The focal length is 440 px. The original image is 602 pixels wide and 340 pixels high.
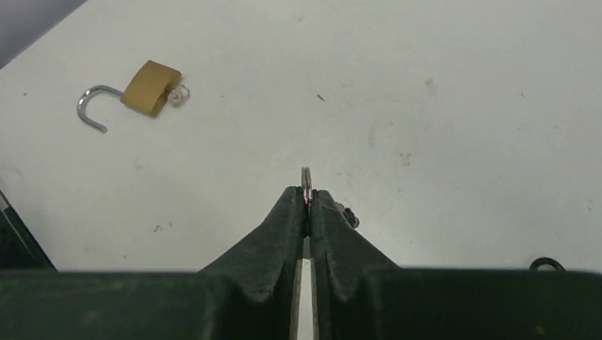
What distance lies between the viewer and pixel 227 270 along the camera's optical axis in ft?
0.264

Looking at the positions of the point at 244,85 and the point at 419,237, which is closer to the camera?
the point at 419,237

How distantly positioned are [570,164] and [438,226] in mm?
154

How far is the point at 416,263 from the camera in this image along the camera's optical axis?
1.444 ft

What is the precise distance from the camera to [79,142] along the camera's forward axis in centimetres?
56.2

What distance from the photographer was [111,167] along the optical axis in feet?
1.771

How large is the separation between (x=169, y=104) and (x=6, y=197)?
0.226 m

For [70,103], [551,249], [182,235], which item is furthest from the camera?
[70,103]

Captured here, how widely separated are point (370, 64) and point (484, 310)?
524 millimetres

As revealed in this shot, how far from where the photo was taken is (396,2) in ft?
1.840

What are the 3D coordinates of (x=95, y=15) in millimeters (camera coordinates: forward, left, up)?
(642, 302, 227)

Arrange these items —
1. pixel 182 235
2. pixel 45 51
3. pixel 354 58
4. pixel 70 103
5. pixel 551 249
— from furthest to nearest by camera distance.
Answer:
pixel 45 51 → pixel 70 103 → pixel 354 58 → pixel 182 235 → pixel 551 249

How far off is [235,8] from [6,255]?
40.8 cm

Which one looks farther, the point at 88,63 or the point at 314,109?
the point at 88,63

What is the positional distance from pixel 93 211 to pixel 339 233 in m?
0.490

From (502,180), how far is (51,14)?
685mm

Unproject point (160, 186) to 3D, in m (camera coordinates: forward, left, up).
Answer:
(0.519, 0.162, -0.019)

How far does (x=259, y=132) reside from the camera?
1.717ft

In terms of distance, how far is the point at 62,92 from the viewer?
1.959 feet

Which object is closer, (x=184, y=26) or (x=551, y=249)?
(x=551, y=249)

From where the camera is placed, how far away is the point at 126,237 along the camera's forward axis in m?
0.502

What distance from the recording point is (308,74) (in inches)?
21.34

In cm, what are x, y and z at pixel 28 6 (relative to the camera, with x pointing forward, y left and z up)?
(64.6, 40.3, 24.2)
